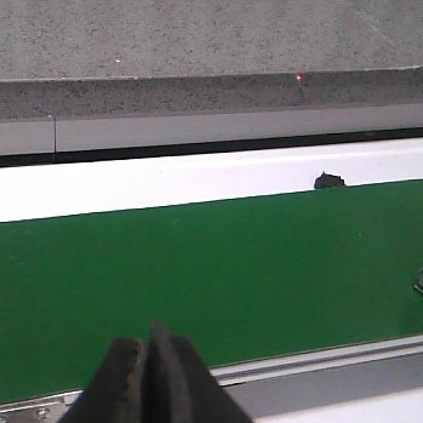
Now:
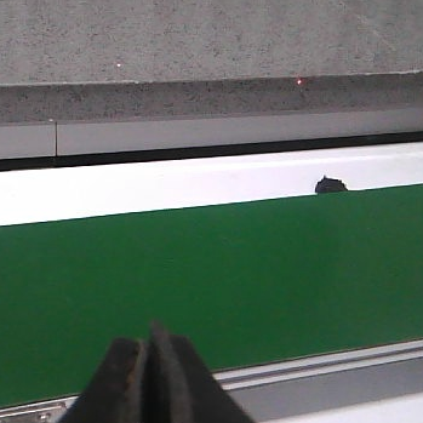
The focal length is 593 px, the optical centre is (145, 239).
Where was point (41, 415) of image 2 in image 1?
[40, 410]
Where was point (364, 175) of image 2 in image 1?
[363, 171]
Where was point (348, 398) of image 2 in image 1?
[346, 393]
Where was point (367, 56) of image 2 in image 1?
[367, 52]
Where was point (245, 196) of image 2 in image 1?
[244, 193]
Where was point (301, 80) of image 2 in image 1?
[300, 76]
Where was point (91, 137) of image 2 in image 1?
[90, 133]
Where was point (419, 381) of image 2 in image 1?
[418, 376]
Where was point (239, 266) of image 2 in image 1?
[237, 262]
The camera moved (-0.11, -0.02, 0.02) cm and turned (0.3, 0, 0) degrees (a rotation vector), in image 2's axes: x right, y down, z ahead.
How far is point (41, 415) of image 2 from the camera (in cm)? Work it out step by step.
In image 1: (40, 410)
Lens distortion: small
Without the rotation = (40, 410) rotated by (-0.3, 0, 0) degrees = (40, 413)
Shift in y = 413 - 415 = -2 px, too small to triangulate
Depth by eye ≈ 32.9 cm
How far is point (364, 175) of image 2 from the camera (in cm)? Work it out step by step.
In image 1: (363, 171)
Lens distortion: small
Without the rotation = (363, 171) rotated by (-0.3, 0, 0) degrees = (363, 174)
Shift in x = 363 - 364 = -1 px, too small to triangulate
Depth by eye ≈ 62.8 cm
